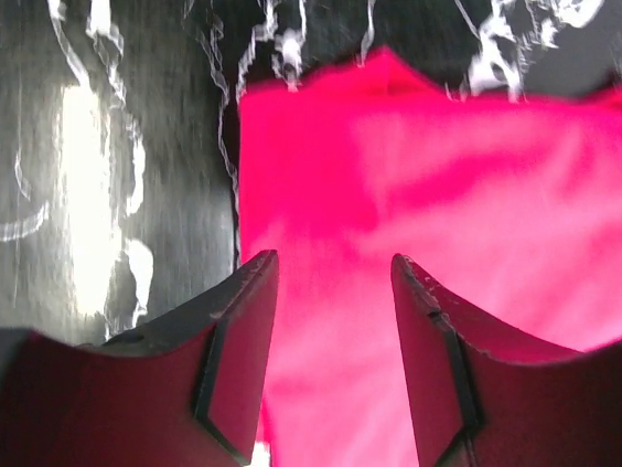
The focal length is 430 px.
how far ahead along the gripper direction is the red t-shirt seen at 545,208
45mm
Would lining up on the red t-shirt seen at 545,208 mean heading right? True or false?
true
